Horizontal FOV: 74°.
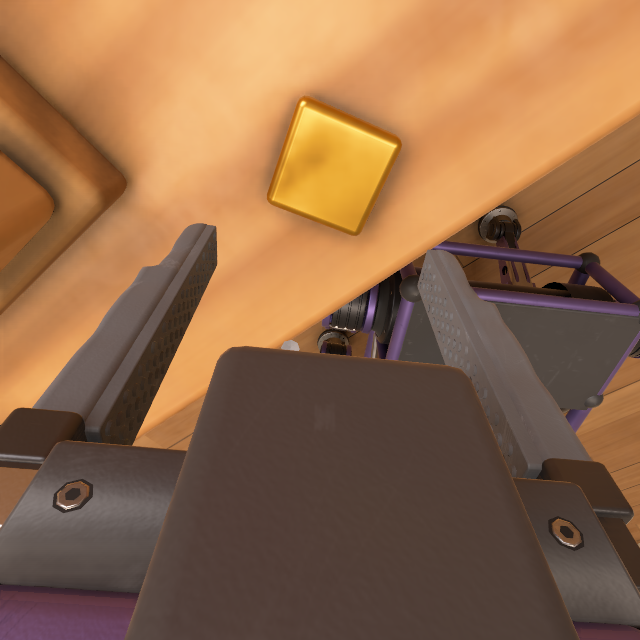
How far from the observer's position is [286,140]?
17.8cm

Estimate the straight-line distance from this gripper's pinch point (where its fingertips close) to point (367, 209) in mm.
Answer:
43

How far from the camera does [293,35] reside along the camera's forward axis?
0.545 ft

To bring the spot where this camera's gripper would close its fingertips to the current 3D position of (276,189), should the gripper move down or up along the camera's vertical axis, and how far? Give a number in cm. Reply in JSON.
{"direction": "up", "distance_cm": 3.3}

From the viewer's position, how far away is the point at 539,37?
0.166 meters

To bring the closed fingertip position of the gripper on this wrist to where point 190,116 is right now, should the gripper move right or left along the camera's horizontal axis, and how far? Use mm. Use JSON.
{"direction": "left", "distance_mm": 56}

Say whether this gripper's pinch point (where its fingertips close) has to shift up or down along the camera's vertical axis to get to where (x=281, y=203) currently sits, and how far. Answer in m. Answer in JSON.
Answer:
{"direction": "up", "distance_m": 0.028}

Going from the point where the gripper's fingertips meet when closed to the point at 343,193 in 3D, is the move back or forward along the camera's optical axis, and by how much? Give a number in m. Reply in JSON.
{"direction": "forward", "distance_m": 0.022}

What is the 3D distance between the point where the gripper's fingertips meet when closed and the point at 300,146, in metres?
0.050

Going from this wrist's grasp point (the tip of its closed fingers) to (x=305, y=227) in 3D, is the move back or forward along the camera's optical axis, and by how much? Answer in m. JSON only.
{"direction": "forward", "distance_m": 0.044}

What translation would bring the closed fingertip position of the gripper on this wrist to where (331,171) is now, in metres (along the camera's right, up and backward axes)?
(0.005, 0.040, -0.017)

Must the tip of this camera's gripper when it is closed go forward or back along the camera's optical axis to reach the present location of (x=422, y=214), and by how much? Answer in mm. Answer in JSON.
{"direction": "forward", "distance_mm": 40}

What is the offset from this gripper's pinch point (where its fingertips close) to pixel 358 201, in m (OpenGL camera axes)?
(0.017, 0.029, -0.024)

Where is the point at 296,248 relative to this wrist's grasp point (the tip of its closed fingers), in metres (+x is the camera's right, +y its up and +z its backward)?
(-0.012, 0.012, -0.051)

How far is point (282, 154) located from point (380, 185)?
45 mm

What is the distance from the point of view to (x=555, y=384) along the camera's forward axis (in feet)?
1.960

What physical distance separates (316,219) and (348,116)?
0.045 metres

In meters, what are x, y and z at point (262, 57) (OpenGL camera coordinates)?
(-0.023, 0.106, -0.170)

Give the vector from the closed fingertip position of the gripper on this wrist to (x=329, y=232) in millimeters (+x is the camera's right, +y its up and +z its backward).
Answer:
(4, 19, -46)
